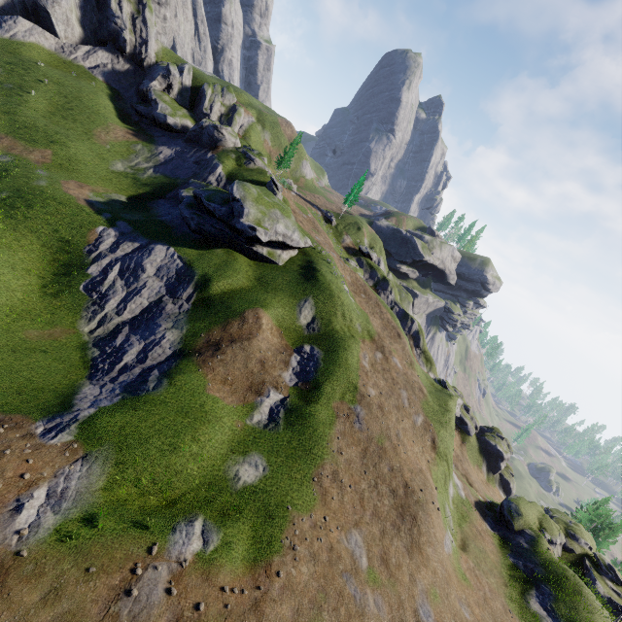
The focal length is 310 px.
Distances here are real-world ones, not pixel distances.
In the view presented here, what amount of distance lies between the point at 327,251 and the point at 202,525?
37.7 m

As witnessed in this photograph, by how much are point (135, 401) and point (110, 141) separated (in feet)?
148

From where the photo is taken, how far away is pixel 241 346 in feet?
92.3

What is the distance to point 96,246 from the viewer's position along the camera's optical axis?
3266cm

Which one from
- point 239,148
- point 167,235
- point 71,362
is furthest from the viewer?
point 239,148

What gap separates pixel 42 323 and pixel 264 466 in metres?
22.4

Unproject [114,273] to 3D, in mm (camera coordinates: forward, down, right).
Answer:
(31297, -3765, -19805)

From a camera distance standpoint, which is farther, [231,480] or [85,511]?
[231,480]

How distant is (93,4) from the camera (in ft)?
176

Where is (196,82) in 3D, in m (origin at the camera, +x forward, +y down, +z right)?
(61.88, -45.54, -22.72)

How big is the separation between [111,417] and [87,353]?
9357 millimetres

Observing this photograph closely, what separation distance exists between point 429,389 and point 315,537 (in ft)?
79.3

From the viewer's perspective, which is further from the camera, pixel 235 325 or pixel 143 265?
pixel 143 265

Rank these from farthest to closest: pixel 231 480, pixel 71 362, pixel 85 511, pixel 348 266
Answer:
pixel 348 266 > pixel 71 362 > pixel 231 480 > pixel 85 511

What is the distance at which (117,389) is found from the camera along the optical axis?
858 inches

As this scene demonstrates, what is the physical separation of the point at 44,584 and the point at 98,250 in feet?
96.1

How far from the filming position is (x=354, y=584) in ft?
55.7

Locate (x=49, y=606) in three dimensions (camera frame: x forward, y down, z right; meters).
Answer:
(11.27, 10.72, -9.49)

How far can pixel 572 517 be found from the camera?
60.8m

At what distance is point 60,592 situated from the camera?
11.7 meters

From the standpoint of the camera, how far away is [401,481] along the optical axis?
944 inches

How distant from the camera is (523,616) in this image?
898 inches

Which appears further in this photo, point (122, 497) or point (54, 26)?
point (54, 26)
